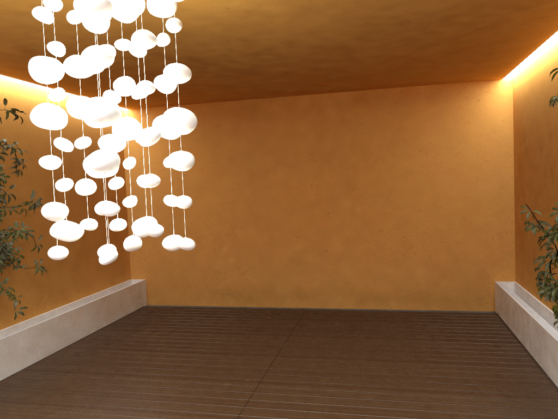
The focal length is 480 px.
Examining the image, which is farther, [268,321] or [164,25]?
[268,321]

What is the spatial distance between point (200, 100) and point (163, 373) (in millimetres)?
3799

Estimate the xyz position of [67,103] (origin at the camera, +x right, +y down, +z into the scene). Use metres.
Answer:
(-1.00, -0.50, 2.28)

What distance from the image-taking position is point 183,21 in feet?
11.6

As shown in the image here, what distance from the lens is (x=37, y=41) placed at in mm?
3868

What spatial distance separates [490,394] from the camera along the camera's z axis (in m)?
3.92

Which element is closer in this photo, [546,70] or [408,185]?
[546,70]

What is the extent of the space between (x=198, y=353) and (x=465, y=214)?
3.81 meters

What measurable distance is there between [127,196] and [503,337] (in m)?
5.48

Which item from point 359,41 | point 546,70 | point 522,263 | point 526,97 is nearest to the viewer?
point 359,41

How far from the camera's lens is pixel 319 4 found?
10.9ft

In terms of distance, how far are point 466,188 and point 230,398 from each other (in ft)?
13.5

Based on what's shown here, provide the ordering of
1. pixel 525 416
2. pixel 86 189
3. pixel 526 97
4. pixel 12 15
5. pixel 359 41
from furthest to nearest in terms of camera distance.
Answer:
pixel 526 97
pixel 359 41
pixel 525 416
pixel 12 15
pixel 86 189

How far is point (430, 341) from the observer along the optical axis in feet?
17.3

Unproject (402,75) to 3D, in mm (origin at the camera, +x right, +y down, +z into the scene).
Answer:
(1455, -1577, 5695)

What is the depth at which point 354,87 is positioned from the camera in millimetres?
6314

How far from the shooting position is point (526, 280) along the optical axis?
5780mm

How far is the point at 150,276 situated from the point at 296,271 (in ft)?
7.47

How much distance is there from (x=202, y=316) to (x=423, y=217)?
3.29 m

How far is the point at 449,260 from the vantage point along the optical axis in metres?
6.44

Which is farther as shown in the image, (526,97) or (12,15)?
(526,97)

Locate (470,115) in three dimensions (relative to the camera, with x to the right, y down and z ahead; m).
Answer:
(2.48, -1.22, 6.27)

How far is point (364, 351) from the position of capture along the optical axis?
503 centimetres
